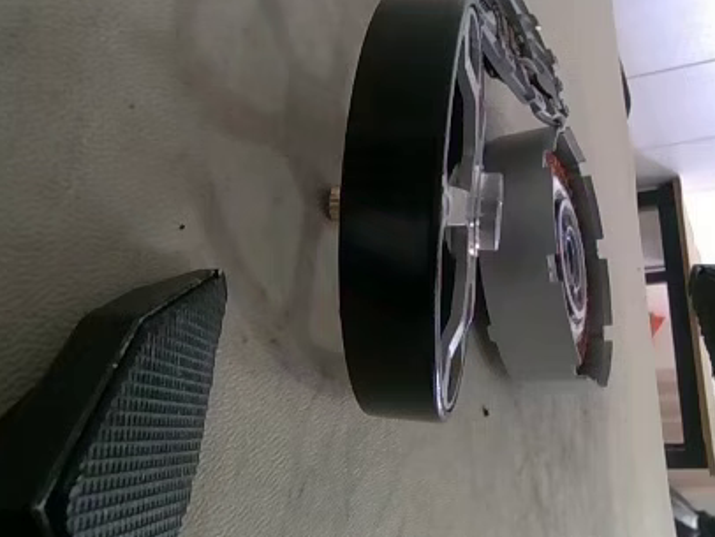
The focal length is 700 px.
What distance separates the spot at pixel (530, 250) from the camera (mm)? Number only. 199
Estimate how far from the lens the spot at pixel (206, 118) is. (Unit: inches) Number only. 4.4
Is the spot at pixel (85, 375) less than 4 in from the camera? Yes.
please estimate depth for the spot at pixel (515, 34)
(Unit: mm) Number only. 241
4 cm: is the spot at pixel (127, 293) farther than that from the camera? Yes.
